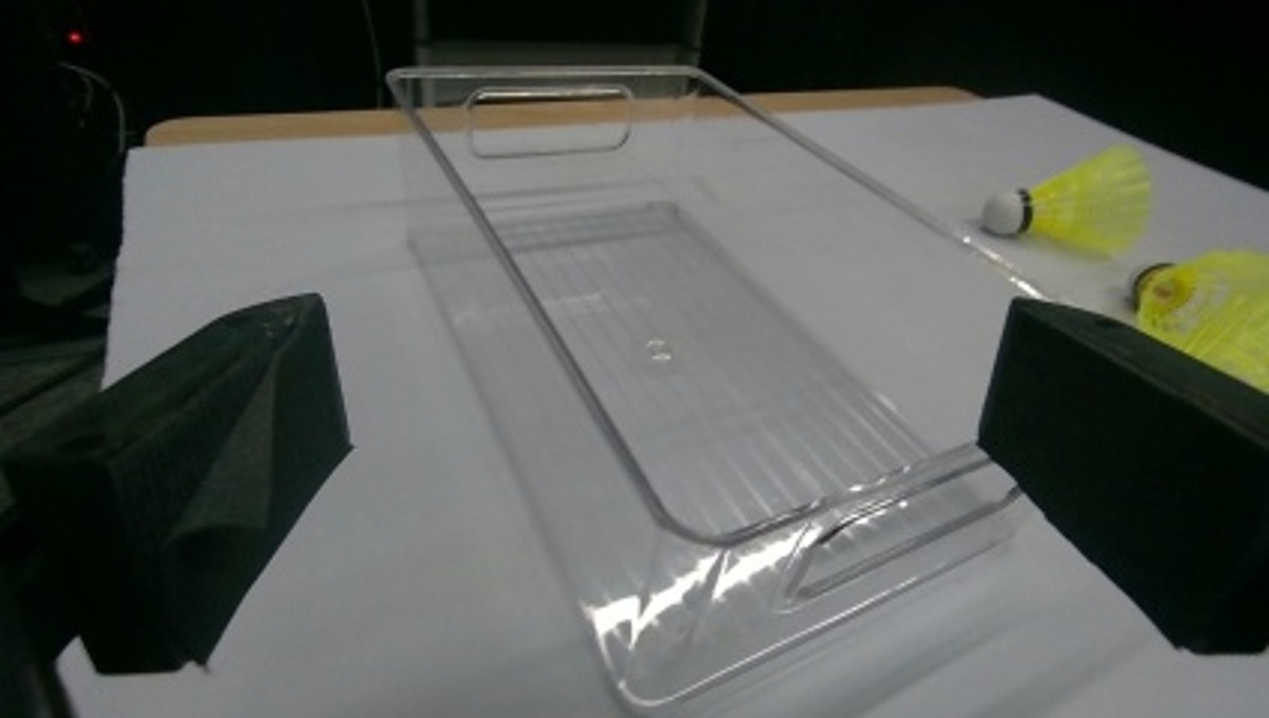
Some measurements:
[request] Could you estimate the x, y, z coordinates of the yellow shuttlecock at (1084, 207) relative to the camera? I'd like them in meters, and the axes are x right, y down, z forward.
[reply] 0.273, -0.092, 0.391
